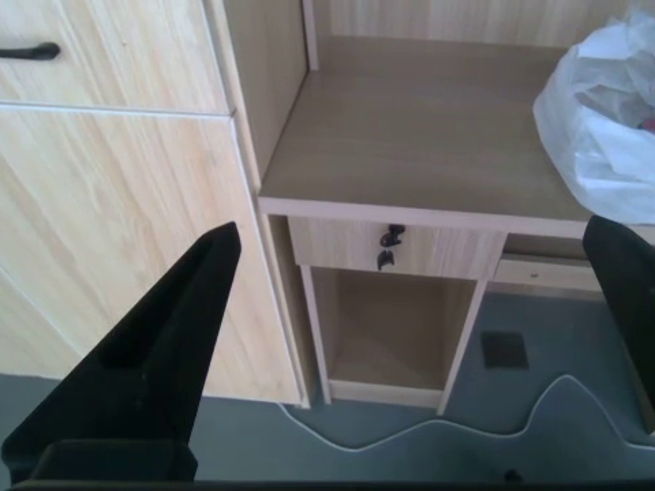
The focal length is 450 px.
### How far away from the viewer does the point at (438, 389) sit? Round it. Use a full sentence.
Measured from the camera, the point at (438, 389) is 36 inches away.

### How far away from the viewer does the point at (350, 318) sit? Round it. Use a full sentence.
Measured from the camera, the point at (350, 318) is 40 inches away.

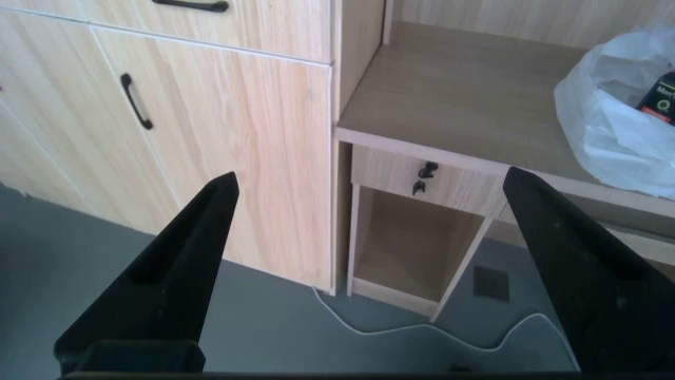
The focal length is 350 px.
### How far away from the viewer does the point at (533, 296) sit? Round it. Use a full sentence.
Measured from the camera, the point at (533, 296) is 41 inches away.

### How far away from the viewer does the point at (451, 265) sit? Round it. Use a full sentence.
Measured from the camera, the point at (451, 265) is 34 inches away.

